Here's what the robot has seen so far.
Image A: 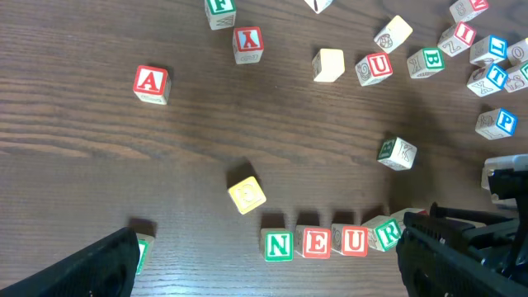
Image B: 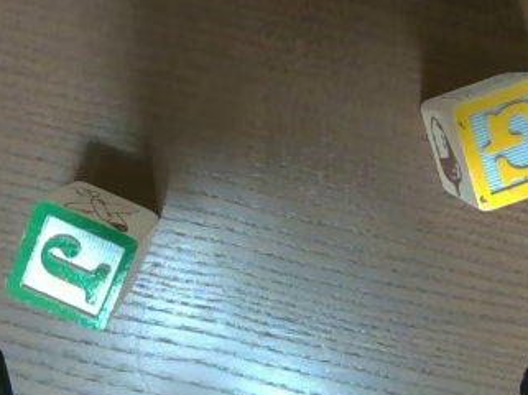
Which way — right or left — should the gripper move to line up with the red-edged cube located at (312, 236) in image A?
right
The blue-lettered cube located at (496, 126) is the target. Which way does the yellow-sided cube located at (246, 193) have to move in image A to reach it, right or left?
right
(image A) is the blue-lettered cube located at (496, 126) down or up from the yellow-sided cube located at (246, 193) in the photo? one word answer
up
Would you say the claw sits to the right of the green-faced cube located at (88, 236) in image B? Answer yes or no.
yes
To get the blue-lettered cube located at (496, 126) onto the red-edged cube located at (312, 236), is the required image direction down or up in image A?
down
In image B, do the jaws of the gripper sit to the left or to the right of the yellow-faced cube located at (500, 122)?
left
